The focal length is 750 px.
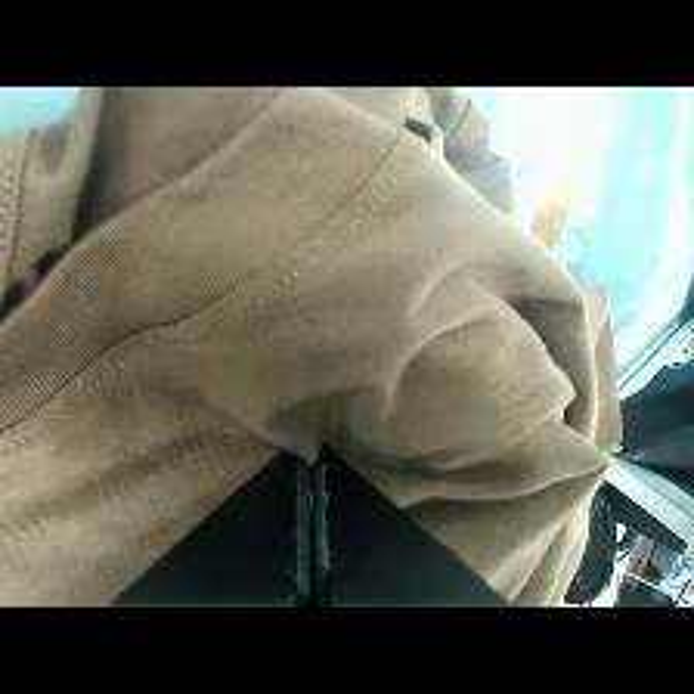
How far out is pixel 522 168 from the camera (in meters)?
0.319

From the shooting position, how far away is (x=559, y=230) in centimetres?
37.6

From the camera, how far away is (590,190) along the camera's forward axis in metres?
0.389

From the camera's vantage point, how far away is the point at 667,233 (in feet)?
1.751

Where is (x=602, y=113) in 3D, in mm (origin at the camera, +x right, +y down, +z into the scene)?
(136, -120, 362)

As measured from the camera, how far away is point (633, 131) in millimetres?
404

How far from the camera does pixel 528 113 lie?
12.01 inches

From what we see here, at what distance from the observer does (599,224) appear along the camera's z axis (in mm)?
420

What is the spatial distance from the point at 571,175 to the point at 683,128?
0.152 meters

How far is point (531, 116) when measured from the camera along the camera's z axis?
0.308 m

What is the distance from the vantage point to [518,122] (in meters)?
0.302

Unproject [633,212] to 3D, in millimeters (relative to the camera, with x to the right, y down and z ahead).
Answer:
(191, -90, 457)

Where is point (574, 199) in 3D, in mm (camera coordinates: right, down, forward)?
(128, -81, 378)

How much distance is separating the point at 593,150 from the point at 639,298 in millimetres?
209

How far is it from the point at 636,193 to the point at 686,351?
0.321 metres
